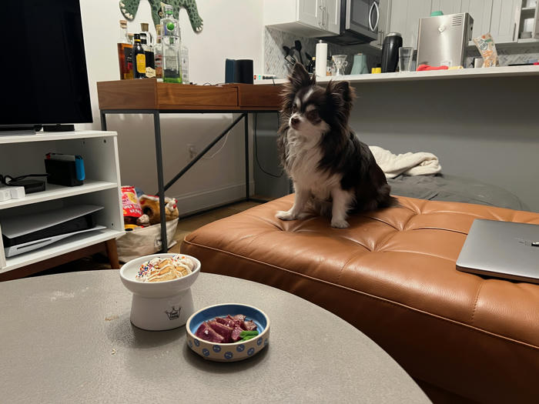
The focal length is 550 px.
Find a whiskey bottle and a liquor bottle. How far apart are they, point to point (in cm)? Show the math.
Whiskey bottle: at (125, 53), depth: about 248.0 cm
Liquor bottle: at (170, 48), depth: about 251.3 cm
Offset across the image: about 20.3 cm
Depth offset = 251.3 - 248.0 = 3.3 cm
Distance = sqrt(offset across the image^2 + depth offset^2) = sqrt(20.3^2 + 3.3^2) = 20.6 cm
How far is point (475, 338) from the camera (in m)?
1.344
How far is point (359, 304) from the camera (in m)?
1.461
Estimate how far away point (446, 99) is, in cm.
286.5
